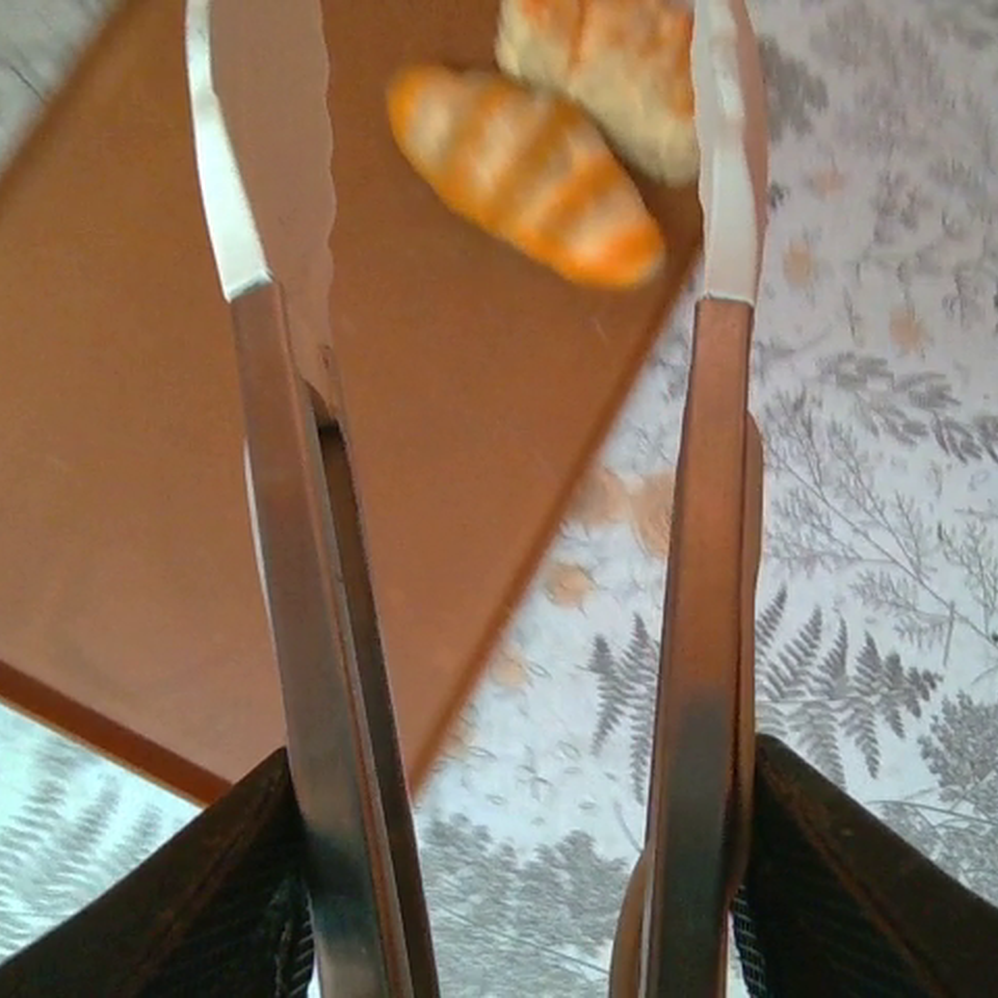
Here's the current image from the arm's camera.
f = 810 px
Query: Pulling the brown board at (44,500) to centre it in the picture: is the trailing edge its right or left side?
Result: left
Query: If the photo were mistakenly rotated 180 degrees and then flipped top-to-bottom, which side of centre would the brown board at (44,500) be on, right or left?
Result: right
